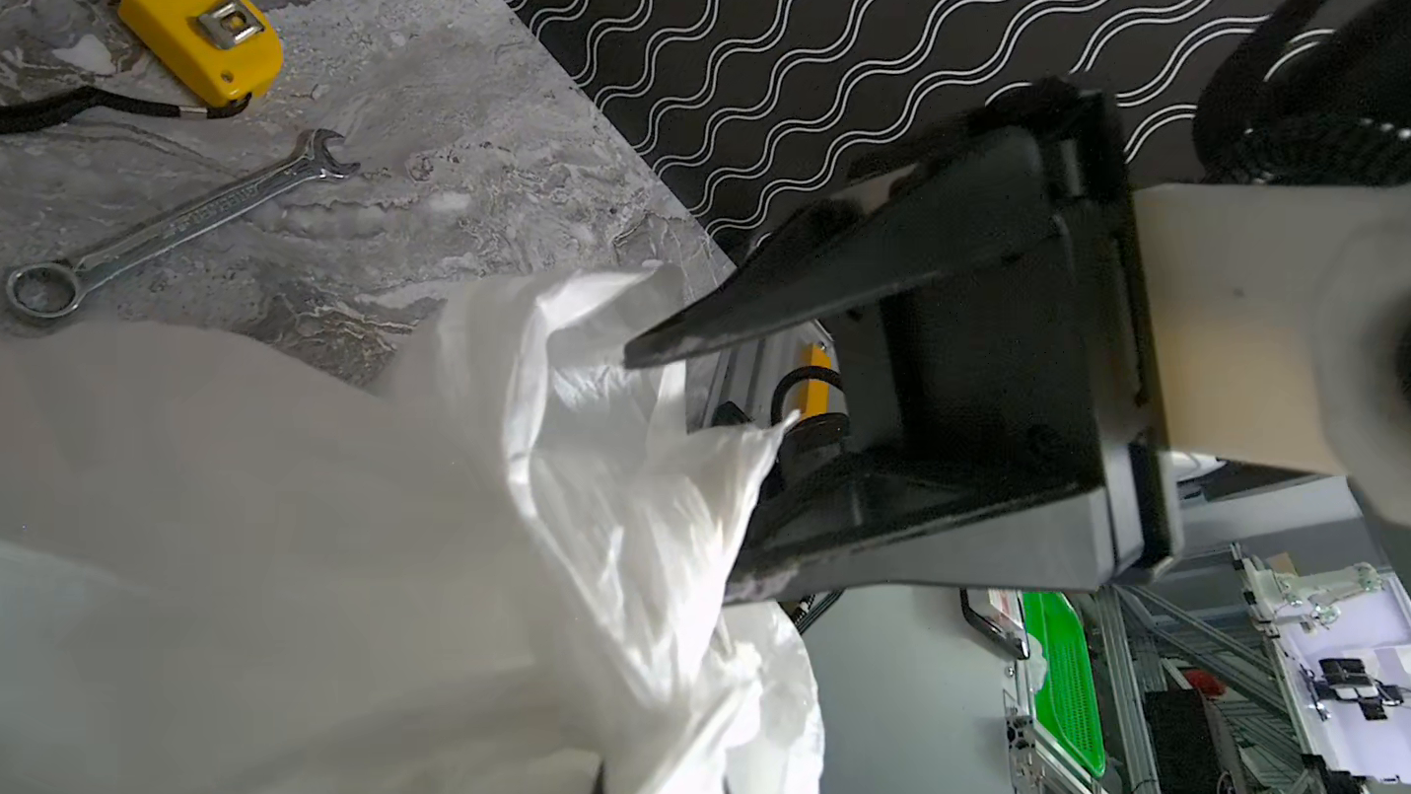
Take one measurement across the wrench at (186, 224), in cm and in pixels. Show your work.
Real span ≈ 15.9 cm
Endpoints: (11, 306), (333, 156)
Apparent span = sqrt((333 - 11)^2 + (306 - 156)^2) = 355 px
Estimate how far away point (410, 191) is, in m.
0.408
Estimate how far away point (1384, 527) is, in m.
0.094
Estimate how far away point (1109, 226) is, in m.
0.128
